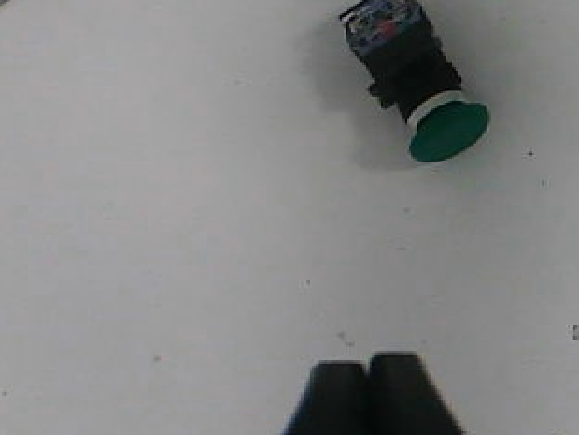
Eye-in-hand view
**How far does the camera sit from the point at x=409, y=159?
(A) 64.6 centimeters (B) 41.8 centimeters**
(B)

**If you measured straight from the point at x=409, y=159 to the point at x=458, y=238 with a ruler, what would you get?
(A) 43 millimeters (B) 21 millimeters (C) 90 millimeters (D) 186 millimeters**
(A)

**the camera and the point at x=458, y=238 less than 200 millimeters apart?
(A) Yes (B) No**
(B)

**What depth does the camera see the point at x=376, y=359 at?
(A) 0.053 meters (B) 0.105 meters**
(B)

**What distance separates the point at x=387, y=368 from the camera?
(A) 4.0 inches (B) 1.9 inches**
(A)

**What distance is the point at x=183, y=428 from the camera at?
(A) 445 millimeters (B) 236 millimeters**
(A)

